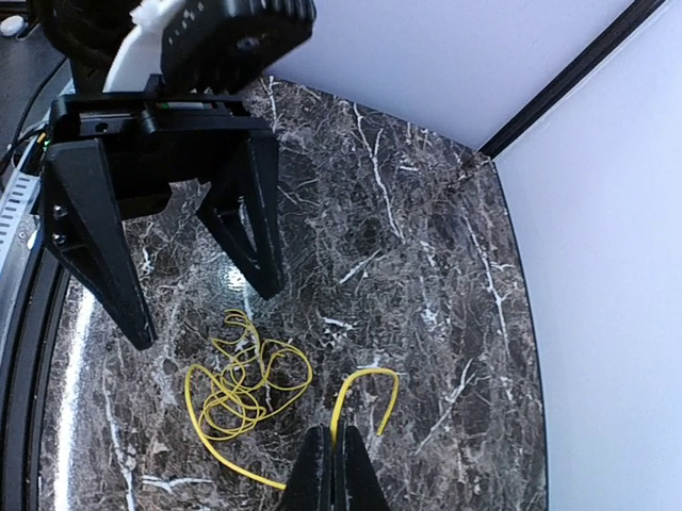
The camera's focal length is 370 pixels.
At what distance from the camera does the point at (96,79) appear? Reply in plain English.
The camera is separated from the point at (96,79) by 149 millimeters.
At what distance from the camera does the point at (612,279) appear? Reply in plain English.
The camera is separated from the point at (612,279) by 476 millimeters.
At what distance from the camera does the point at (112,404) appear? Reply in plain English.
The camera is separated from the point at (112,404) by 297 millimeters.
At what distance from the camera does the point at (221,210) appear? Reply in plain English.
The camera is separated from the point at (221,210) by 192 millimeters.
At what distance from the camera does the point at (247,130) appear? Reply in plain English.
The camera is separated from the point at (247,130) by 168 millimeters.
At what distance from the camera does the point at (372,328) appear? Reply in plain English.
The camera is separated from the point at (372,328) by 454 millimeters.
